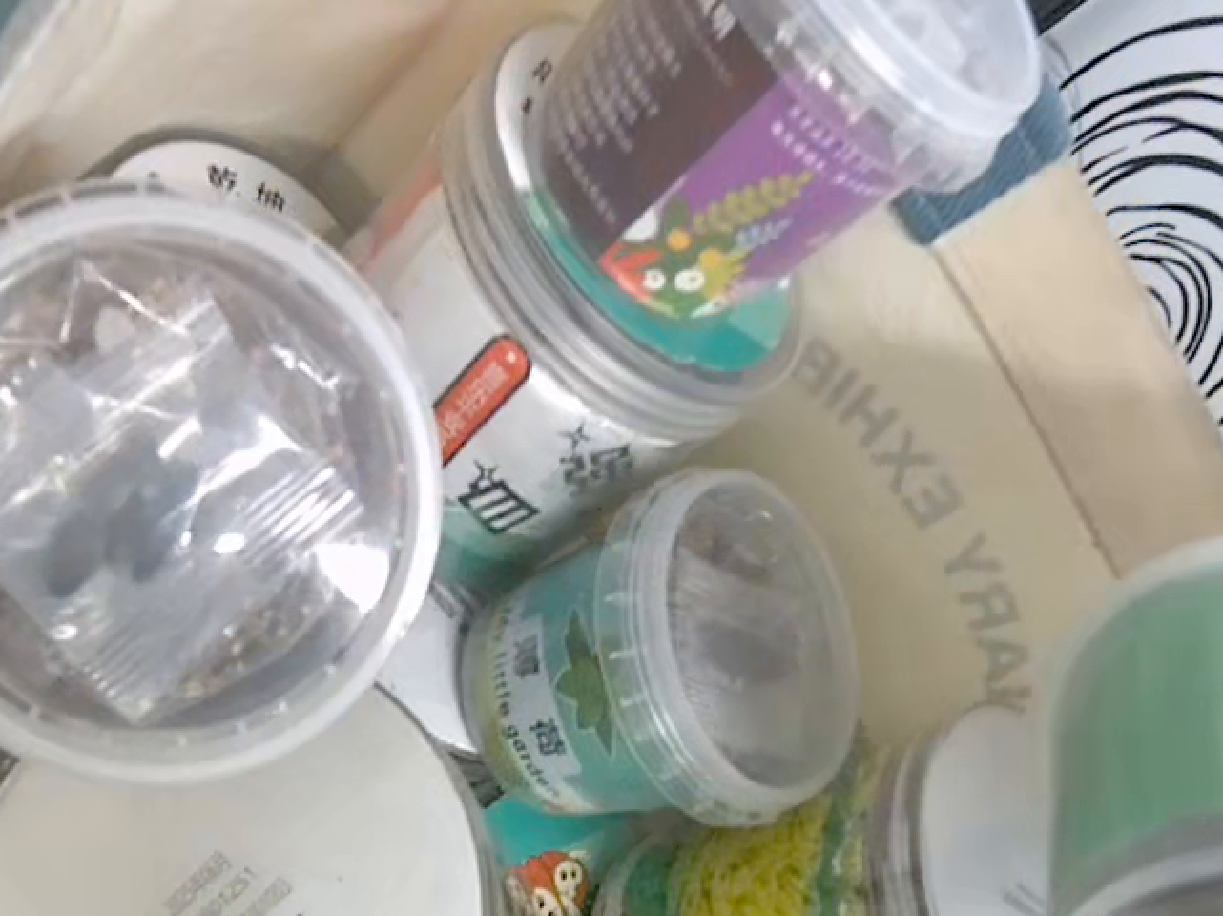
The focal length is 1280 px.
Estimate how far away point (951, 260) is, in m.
0.287
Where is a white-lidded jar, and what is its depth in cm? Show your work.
Location: (157, 479)
Opposite edges: (79, 767), (220, 204)
Span in pixels = sqrt((220 - 79)**2 + (767 - 204)**2) = 580 px
Actual span ~ 6.6 cm
Depth = focal length * actual span / span in pixels = 1280 * 6.6 / 580 = 14.6 cm
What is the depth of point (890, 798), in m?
0.253
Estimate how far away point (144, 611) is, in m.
0.156
